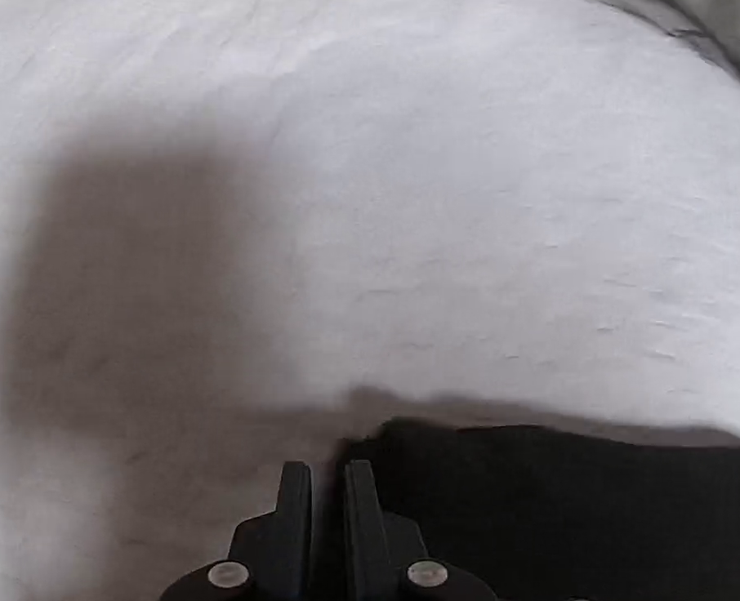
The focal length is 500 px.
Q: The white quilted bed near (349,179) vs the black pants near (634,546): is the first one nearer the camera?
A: no
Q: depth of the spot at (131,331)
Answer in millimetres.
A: The distance from the camera to the spot at (131,331) is 142 mm.
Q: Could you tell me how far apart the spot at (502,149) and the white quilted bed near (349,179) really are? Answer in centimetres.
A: The spot at (502,149) and the white quilted bed near (349,179) are 7.0 cm apart.
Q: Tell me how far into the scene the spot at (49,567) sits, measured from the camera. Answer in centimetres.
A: The depth of the spot at (49,567) is 11.1 cm.
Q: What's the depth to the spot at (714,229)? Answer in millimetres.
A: The spot at (714,229) is at a depth of 221 mm.
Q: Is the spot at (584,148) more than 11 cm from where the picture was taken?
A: yes
